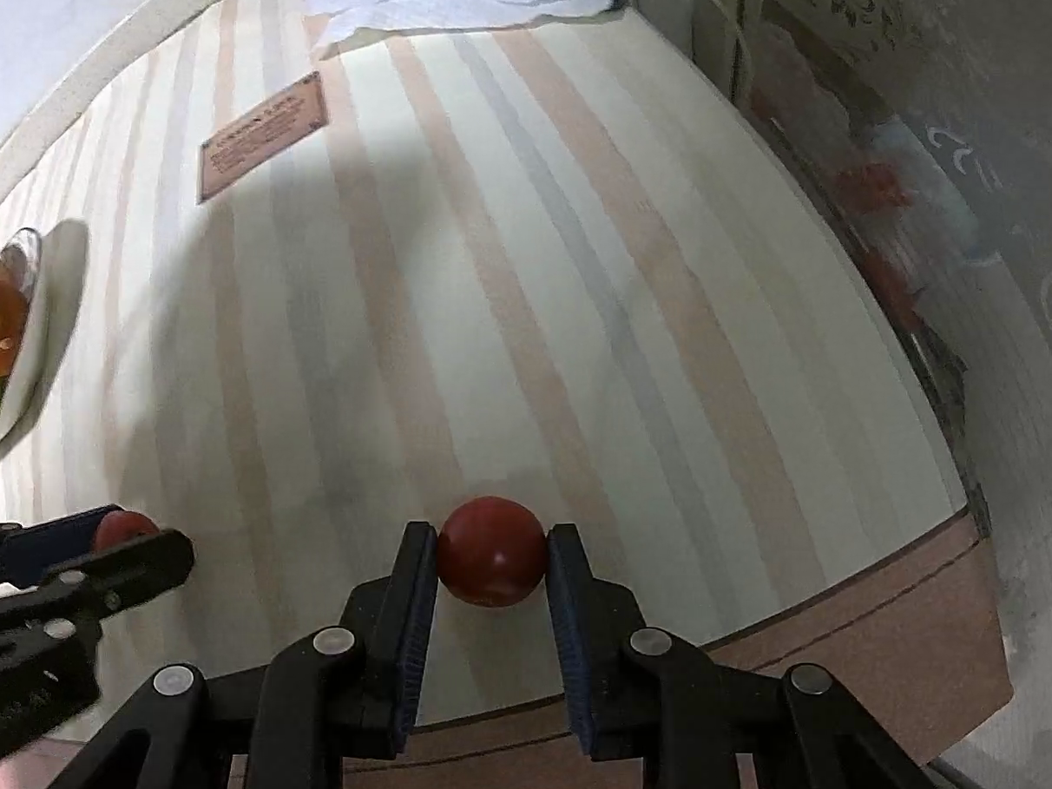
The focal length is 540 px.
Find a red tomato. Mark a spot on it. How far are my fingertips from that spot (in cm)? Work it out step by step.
Where the fingertips would meet: pixel (494, 551), depth ~ 12.9 cm
Red tomato: pixel (490, 550), depth ~ 11.4 cm
Ahead = object depth - fingertip depth = 11.4 - 12.9 = -1.5 cm
Right of the fingertips ~ -0.1 cm
Down from the fingertips ~ -0.5 cm
Distance = sqrt(ahead**2 + right**2 + down**2) = sqrt((-1.5)**2 + (-0.1)**2 + (-0.5)**2) = 1.6 cm
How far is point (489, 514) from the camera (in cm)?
11.8
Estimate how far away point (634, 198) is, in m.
0.156
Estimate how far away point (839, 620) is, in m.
0.111
